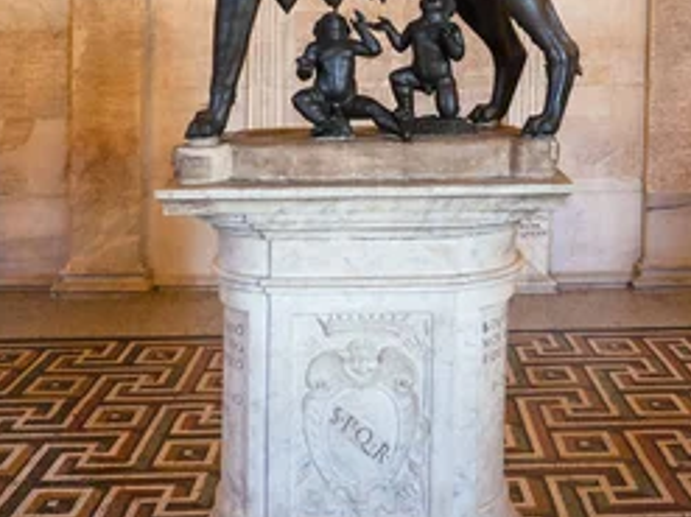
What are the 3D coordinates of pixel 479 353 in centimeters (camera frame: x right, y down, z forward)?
(38, 27, 374)

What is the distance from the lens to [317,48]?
380 centimetres

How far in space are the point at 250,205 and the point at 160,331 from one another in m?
4.18

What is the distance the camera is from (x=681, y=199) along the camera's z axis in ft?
28.2

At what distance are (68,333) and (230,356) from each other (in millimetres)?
3920

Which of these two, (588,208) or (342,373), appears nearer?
(342,373)

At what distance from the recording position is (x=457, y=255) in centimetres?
368

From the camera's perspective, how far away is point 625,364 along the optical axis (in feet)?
22.0

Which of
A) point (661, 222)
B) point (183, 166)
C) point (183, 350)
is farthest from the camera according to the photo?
point (661, 222)

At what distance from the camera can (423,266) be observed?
12.0ft

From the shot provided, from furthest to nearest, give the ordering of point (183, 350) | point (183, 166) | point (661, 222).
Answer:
1. point (661, 222)
2. point (183, 350)
3. point (183, 166)

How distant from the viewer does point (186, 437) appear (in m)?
5.64

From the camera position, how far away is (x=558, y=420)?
577cm

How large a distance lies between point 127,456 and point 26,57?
4.28m

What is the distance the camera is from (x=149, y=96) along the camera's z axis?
8806mm

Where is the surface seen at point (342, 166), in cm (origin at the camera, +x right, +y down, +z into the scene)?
(-1, -26, 368)

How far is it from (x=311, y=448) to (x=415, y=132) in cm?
96

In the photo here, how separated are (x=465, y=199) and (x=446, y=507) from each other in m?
0.89

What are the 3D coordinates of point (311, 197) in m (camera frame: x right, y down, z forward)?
(-0.09, -0.16, 3.54)

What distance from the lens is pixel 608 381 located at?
6.38 m

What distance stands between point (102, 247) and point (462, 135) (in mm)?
5352

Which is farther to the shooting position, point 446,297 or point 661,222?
point 661,222

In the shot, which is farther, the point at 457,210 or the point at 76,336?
the point at 76,336
